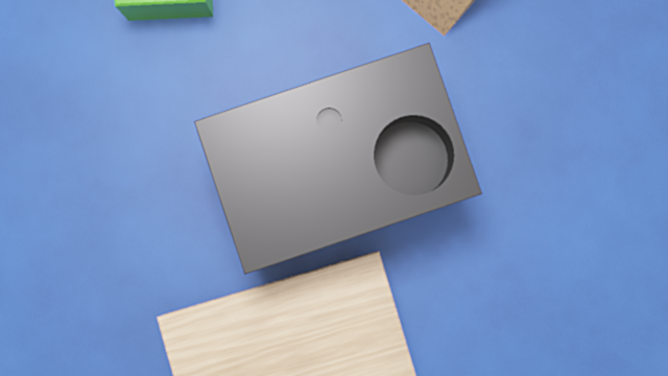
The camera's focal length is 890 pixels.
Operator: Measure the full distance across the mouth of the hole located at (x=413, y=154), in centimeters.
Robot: 4.0
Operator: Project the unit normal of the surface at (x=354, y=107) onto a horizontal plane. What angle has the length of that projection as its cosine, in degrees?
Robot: 90
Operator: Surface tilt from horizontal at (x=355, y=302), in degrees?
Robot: 0
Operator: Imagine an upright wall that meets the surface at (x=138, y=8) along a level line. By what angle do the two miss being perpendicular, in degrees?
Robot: 89
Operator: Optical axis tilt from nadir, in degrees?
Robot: 4
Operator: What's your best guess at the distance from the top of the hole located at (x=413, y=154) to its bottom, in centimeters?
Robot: 2.6
